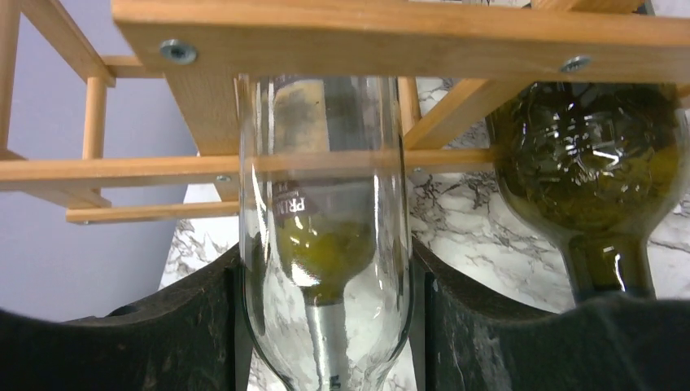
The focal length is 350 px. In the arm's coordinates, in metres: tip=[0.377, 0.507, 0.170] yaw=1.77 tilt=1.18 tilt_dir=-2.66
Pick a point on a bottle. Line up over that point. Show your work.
Bottle: at (590, 138)
Where the gripper would land: (448, 256)
Gap right in the image ≈ 0.095 m
Gap up in the image ≈ 0.037 m
Image right, in the arm's axes = (cos(yaw), sin(yaw)) = (cos(1.77), sin(1.77)) = (-0.198, 0.980)
Image up, in the arm's axes = (-sin(yaw), cos(yaw)) = (-0.980, -0.198)
Move = gap right × image right + gap up × image up = 0.095 × (-0.198, 0.980) + 0.037 × (-0.980, -0.198) = (-0.055, 0.086) m
Goal = tip + move = (0.377, 0.507) + (-0.055, 0.086) = (0.322, 0.593) m
Distance to move = √((-0.055)² + 0.086²) = 0.102 m
Lined up already (within 0.02 m)? 0.102 ≥ 0.02, so no
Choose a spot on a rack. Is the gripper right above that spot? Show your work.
Rack: at (207, 41)
Where the gripper would land: (448, 256)
Gap right in the image ≈ 0.026 m (as if seen from straight overhead; perspective puts the point's pixel left of the landing spot)
Gap up in the image ≈ 0.034 m
Image right, in the arm's axes = (cos(yaw), sin(yaw)) = (cos(1.77), sin(1.77)) = (-0.198, 0.980)
Image up, in the arm's axes = (-sin(yaw), cos(yaw)) = (-0.980, -0.198)
Move = gap right × image right + gap up × image up = 0.026 × (-0.198, 0.980) + 0.034 × (-0.980, -0.198) = (-0.038, 0.019) m
Goal = tip + move = (0.377, 0.507) + (-0.038, 0.019) = (0.339, 0.526) m
Distance to move = √((-0.038)² + 0.019²) = 0.042 m
Lined up (within 0.02 m)? 0.042 ≥ 0.02, so no
